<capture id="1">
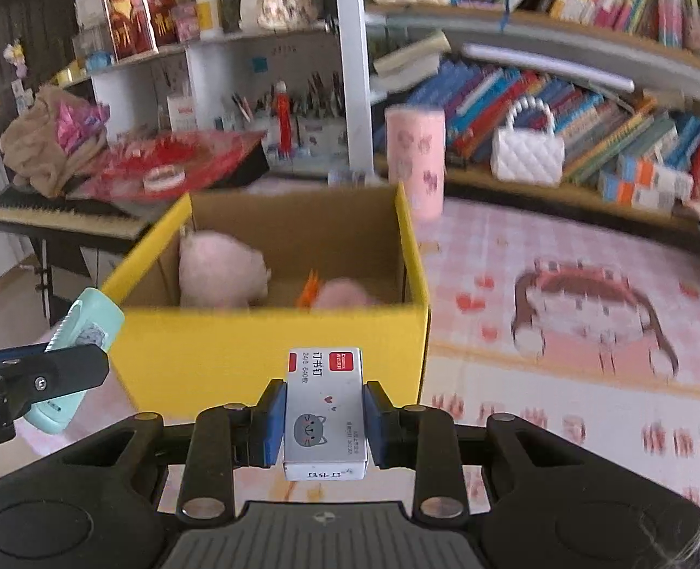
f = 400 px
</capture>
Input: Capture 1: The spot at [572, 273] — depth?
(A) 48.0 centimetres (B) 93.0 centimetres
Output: (A) 48.0 centimetres
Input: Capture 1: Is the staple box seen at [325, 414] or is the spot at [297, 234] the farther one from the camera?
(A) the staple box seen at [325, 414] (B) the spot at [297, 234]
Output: (B) the spot at [297, 234]
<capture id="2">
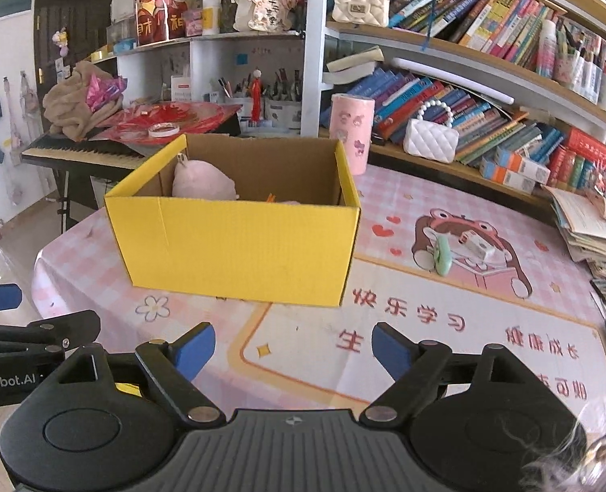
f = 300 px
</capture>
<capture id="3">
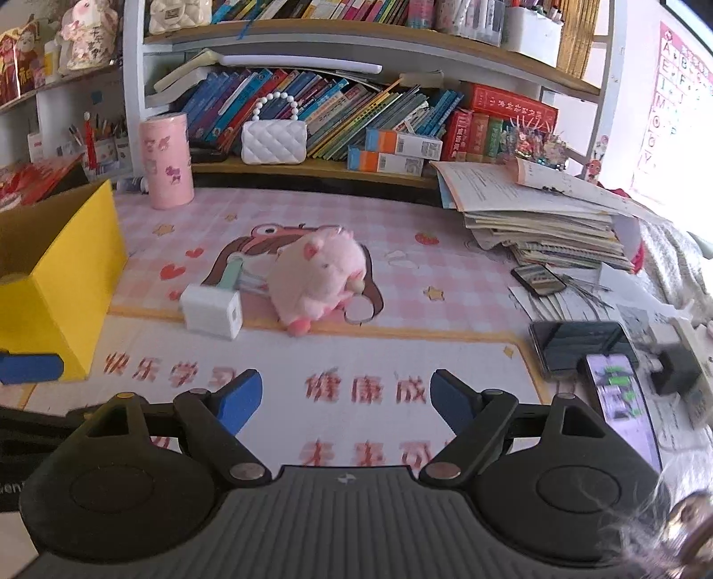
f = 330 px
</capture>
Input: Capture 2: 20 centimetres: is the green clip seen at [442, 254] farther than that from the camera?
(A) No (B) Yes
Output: (B) Yes
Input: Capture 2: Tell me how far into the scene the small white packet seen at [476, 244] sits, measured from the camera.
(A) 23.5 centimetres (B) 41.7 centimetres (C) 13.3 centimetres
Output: (B) 41.7 centimetres
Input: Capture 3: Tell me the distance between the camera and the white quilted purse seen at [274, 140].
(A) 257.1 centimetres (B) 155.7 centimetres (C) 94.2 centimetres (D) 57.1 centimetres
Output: (D) 57.1 centimetres
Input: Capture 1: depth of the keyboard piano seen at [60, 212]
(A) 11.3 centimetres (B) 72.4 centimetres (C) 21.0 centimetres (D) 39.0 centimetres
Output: (B) 72.4 centimetres
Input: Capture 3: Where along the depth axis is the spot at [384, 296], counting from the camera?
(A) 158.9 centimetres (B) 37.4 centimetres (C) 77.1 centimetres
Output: (B) 37.4 centimetres
